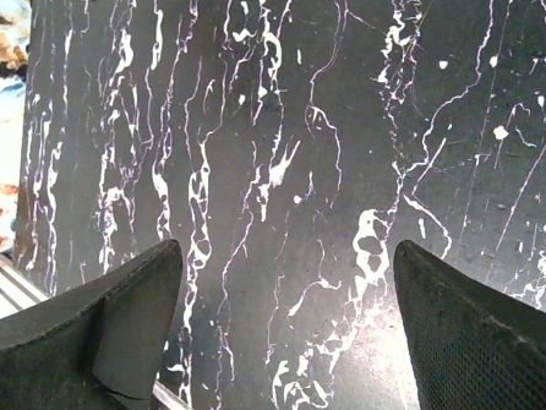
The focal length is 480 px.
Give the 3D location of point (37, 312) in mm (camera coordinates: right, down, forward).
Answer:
(-43, 20, 90)

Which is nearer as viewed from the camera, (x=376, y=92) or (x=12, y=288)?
(x=376, y=92)

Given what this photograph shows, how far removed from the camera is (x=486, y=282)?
9.44 inches

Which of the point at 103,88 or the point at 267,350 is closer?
the point at 267,350

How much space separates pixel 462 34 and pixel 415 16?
3.1 cm

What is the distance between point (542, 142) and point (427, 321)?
152 millimetres

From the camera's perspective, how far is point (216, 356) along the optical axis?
15.18 inches

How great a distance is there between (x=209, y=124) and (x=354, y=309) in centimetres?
18.4

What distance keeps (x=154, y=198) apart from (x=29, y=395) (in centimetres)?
37.8

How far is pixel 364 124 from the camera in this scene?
0.936 feet

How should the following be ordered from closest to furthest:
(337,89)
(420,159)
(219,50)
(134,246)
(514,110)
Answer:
1. (514,110)
2. (420,159)
3. (337,89)
4. (219,50)
5. (134,246)

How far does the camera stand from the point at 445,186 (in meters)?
0.253

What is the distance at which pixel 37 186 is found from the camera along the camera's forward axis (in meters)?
0.608

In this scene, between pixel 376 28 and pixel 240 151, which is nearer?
pixel 376 28

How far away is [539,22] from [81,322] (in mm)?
233

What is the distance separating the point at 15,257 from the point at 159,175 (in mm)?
353

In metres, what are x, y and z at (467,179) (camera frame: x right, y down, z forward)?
(0.101, -0.013, 0.245)

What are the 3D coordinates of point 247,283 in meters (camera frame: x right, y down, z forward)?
(-0.018, 0.057, 0.358)

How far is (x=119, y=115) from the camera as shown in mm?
473

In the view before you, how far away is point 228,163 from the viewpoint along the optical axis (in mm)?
368

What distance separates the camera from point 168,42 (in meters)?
0.417

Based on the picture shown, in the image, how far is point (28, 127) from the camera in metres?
0.622

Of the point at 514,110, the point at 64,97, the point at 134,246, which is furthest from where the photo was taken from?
the point at 64,97
